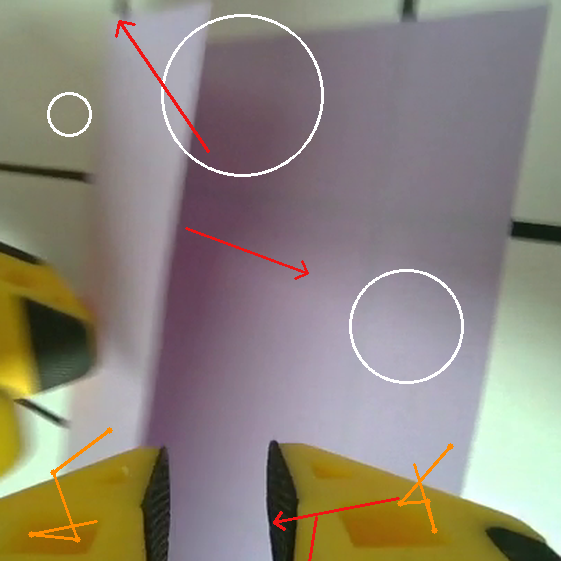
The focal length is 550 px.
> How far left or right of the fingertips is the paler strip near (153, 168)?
Approximately 0.8 inches to the left.
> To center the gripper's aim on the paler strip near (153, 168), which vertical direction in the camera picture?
Should be up.
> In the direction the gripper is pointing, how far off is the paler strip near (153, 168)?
4.3 inches forward.
